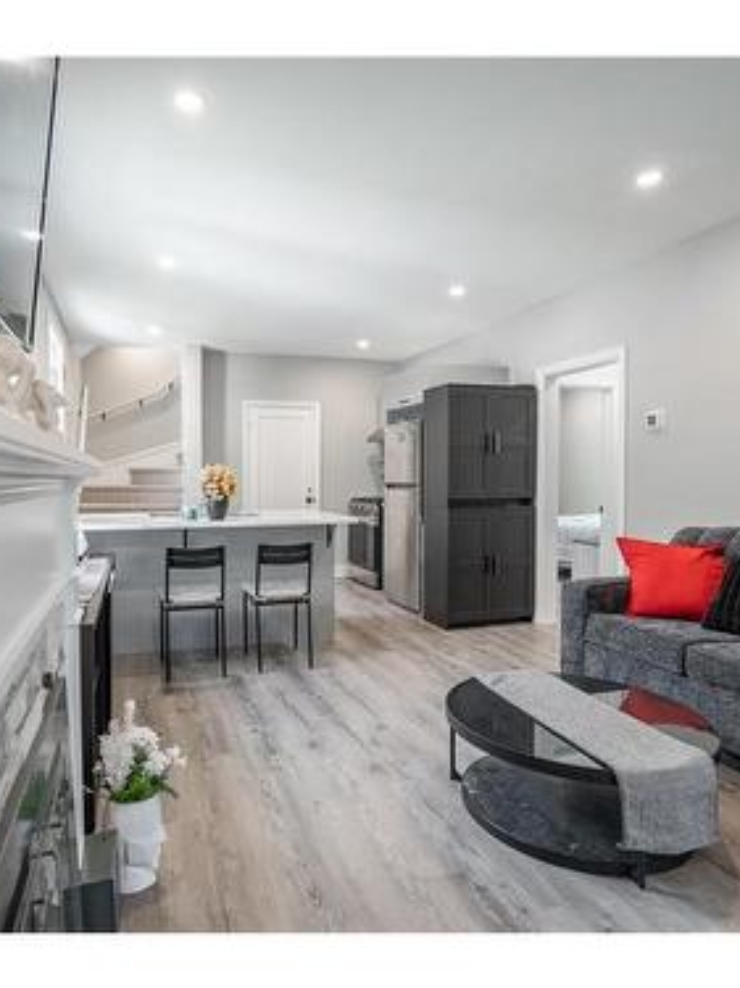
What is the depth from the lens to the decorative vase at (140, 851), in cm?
187.8
